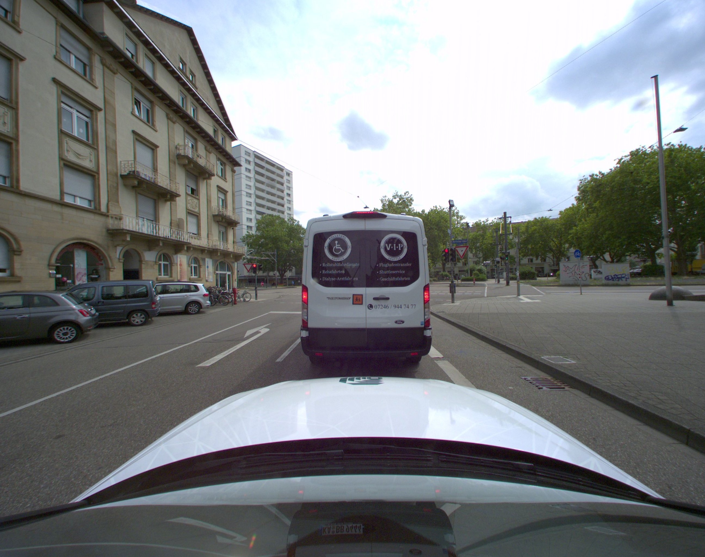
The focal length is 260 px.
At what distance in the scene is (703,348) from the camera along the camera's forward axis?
14.3 feet

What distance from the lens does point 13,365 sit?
19.2ft

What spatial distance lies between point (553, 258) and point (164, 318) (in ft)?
297

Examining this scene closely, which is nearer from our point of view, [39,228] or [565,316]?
[565,316]

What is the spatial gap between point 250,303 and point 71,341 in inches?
441

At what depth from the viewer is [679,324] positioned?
20.1 ft

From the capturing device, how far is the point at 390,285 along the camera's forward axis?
12.7ft

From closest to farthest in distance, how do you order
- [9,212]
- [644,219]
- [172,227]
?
[9,212]
[172,227]
[644,219]

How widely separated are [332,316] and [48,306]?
34.2 ft

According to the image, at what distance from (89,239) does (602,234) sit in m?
64.5

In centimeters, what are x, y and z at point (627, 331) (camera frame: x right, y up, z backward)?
(600, -119, -586)

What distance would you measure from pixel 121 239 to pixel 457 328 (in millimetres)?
19061

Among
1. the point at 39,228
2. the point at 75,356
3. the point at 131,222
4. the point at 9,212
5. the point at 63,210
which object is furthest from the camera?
the point at 131,222

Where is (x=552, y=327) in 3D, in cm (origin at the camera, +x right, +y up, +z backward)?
(488, -126, -662)

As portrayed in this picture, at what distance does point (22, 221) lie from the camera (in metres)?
11.5

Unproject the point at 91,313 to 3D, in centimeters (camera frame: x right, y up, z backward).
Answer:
(-823, -113, -816)

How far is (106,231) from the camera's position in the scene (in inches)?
599

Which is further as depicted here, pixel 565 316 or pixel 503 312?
pixel 503 312

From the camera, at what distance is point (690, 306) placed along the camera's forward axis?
8.38 metres

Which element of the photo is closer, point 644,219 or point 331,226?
point 331,226

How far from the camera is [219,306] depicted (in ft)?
56.3

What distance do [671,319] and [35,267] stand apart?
23.0 meters

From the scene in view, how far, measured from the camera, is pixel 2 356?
635 cm
